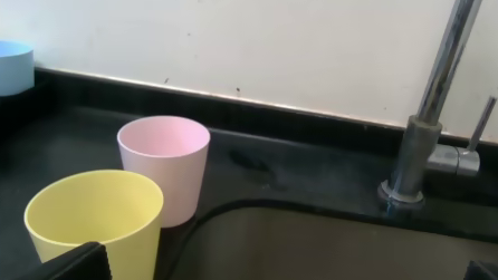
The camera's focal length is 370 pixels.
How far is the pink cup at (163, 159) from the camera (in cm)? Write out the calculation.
Physical size ≈ 10.1 cm
Endpoints: (163, 116), (163, 227)
Size in the image = 227 - 116 = 111 px
Depth = focal length × physical size / size in the image = 370 × 10.1 / 111 = 33.7 cm
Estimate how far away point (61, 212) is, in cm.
24.3
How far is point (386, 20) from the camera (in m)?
0.45
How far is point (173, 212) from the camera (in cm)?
32.6
